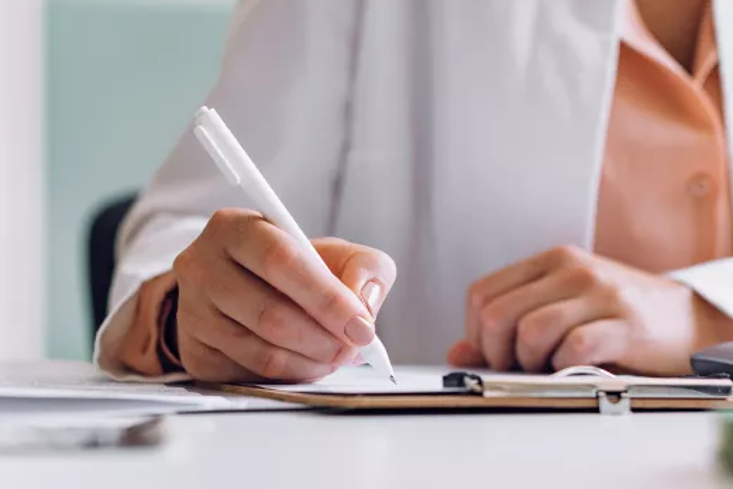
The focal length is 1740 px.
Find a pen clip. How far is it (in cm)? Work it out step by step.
Position in the image: (217, 155)
Opposite edges: (196, 126), (237, 185)
Size in pixels = √((237 - 196)² + (185 - 126)²) = 72 px
Physical size ≈ 3.4 cm
Depth = focal length · physical size / size in pixels = 1740 · 3.4 / 72 = 82.2 cm
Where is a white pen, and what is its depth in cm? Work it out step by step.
Position in the image: (267, 200)
Opposite edges: (199, 110), (393, 381)
Size in pixels = √((393 - 199)² + (381 - 110)²) = 333 px
Physical size ≈ 16.0 cm
Depth = focal length · physical size / size in pixels = 1740 · 16.0 / 333 = 83.6 cm
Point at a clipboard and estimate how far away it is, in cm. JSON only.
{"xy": [547, 395], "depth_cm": 74.8}
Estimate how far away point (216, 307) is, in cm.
91.6
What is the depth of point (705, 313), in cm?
111.1
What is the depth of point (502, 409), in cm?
75.3
